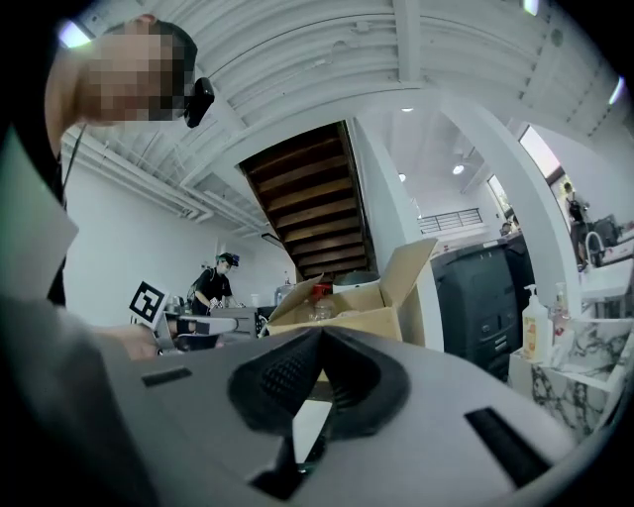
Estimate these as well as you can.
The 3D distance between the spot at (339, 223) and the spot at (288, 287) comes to 1119 mm.
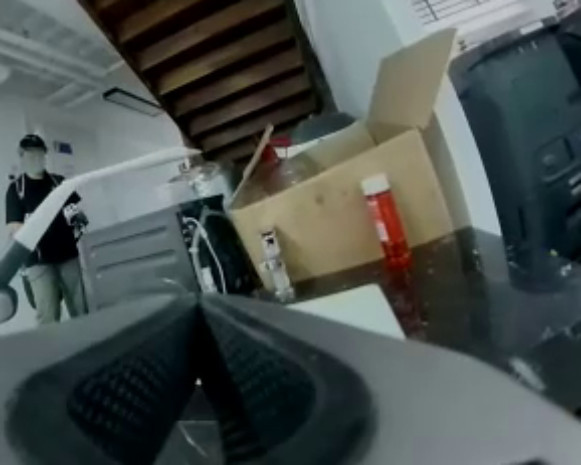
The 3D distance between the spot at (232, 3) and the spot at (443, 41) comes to 1651 mm.
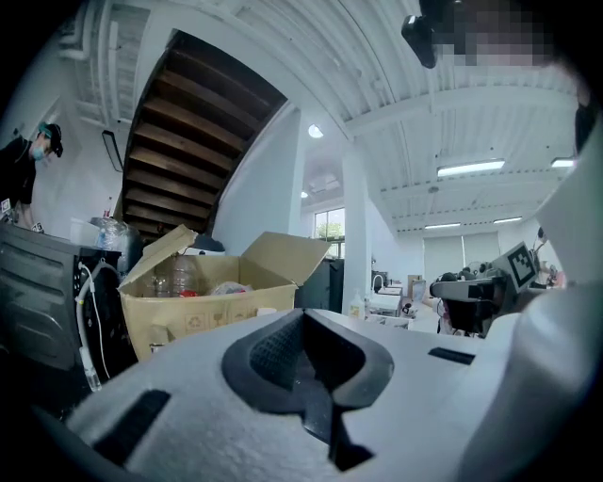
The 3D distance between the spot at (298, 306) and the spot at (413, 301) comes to 5172 mm.
